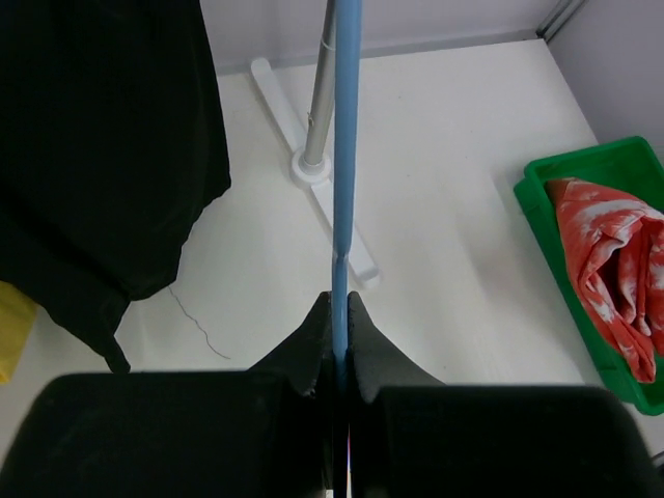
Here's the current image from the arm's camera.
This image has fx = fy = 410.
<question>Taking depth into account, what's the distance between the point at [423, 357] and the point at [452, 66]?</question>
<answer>0.496 metres</answer>
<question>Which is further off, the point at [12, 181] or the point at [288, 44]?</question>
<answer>The point at [288, 44]</answer>
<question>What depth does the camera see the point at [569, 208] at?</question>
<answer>0.535 metres</answer>
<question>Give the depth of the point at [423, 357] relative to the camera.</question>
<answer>0.533 metres</answer>
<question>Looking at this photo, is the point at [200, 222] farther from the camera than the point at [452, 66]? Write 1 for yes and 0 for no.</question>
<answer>0</answer>
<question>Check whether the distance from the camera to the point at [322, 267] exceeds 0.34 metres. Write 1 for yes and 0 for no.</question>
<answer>1</answer>
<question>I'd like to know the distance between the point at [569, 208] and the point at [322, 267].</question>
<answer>0.338 metres</answer>
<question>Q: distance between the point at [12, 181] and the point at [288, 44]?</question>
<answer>0.518 metres</answer>
